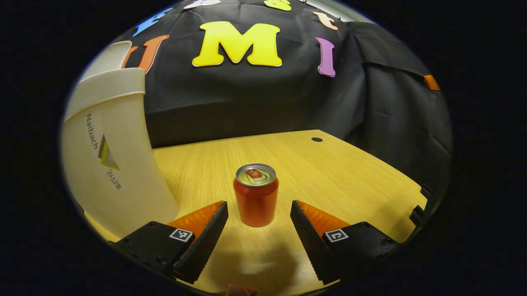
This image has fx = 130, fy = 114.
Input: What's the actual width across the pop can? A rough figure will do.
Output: about 53 millimeters
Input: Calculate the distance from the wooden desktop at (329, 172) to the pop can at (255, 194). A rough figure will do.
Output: about 265 millimeters
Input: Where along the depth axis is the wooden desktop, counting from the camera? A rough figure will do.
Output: about 329 millimeters
